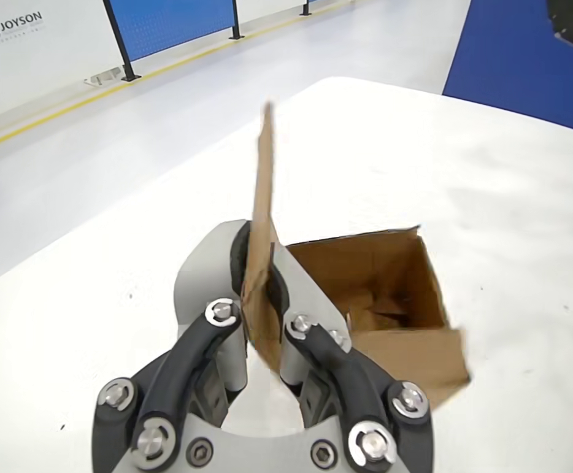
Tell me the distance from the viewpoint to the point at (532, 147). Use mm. The depth of the point at (532, 147) is 435 millimetres.
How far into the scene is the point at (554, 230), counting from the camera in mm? The point at (554, 230) lies at roughly 319 millimetres from the camera.
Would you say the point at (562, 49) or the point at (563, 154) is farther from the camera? Of the point at (562, 49) and the point at (563, 154), the one farther from the camera is the point at (562, 49).
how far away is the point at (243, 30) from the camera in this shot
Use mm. The z-distance from the camera to the point at (243, 30) is 3490 millimetres.
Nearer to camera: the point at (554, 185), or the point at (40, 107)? Between the point at (40, 107) and the point at (554, 185), the nearer to the camera turns out to be the point at (554, 185).
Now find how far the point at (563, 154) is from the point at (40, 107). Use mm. The vector from the point at (40, 107) to the point at (563, 154) has a length of 2952 millimetres.
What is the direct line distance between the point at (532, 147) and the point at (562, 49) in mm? A straight line from the point at (532, 147) to the point at (562, 49) would be 526 millimetres long.
